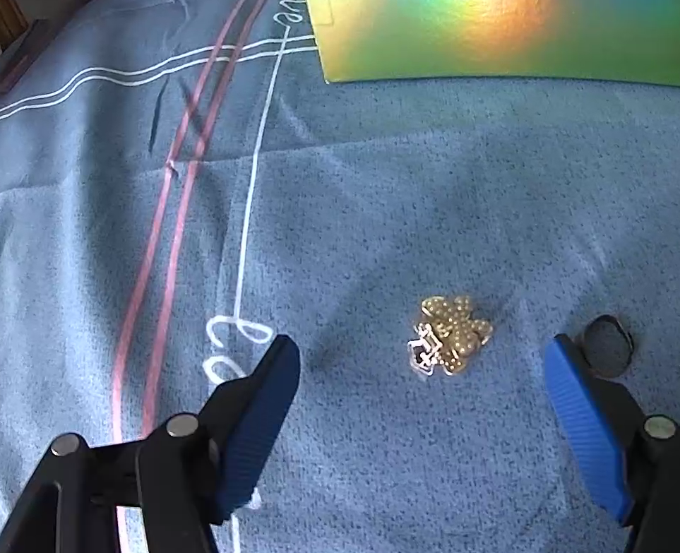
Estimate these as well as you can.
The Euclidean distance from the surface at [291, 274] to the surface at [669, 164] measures 15.7 centimetres.
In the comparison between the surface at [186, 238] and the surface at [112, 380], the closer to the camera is the surface at [112, 380].
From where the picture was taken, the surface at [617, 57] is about 14.9 centimetres away.
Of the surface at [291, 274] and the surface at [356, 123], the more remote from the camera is the surface at [356, 123].
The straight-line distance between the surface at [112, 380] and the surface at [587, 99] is 23.0 centimetres.
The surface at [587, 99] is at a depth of 16.0 centimetres.
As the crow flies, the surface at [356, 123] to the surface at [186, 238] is 8.7 centimetres.
